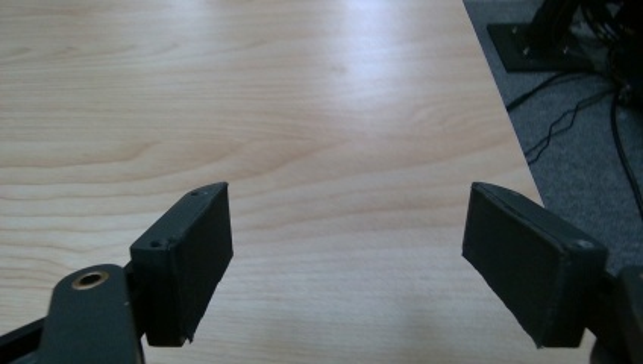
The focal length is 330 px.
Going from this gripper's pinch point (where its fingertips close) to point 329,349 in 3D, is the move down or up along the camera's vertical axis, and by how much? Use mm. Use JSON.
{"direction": "down", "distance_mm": 57}

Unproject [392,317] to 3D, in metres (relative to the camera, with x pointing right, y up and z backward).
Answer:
(0.028, -0.054, -0.130)

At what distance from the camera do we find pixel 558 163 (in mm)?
1094

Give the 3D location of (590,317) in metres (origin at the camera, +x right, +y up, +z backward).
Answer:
(0.053, -0.027, -0.064)

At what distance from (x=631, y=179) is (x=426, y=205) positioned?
4.209 feet

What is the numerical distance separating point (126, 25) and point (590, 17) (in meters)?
1.694

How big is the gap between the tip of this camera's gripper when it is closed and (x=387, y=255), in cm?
4.6

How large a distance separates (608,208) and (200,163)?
4.065 feet

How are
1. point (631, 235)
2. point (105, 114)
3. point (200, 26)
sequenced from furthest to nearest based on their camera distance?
point (631, 235)
point (200, 26)
point (105, 114)

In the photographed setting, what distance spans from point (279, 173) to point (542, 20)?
162.4cm

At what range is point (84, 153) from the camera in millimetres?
188

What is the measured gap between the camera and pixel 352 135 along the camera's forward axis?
7.26 inches

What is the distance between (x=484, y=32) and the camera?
4.874 feet

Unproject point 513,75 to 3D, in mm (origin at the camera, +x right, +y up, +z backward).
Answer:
(793, 439, -1348)

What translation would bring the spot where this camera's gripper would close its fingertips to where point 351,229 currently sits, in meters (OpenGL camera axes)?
(0.005, -0.016, -0.040)

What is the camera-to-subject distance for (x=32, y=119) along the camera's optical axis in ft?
0.677

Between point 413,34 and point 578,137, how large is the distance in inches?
48.85

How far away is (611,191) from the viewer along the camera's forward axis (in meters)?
1.019

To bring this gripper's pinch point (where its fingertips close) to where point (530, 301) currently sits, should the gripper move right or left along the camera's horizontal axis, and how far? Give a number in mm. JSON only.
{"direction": "right", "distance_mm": 37}

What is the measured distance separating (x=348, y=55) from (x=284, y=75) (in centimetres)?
4.6

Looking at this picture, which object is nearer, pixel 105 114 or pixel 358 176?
pixel 358 176

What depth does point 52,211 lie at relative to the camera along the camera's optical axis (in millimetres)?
167

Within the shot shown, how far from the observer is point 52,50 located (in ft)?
0.816

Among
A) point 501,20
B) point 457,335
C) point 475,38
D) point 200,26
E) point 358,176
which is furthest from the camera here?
point 501,20

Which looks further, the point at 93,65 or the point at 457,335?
the point at 93,65

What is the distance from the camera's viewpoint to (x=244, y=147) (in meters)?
0.184
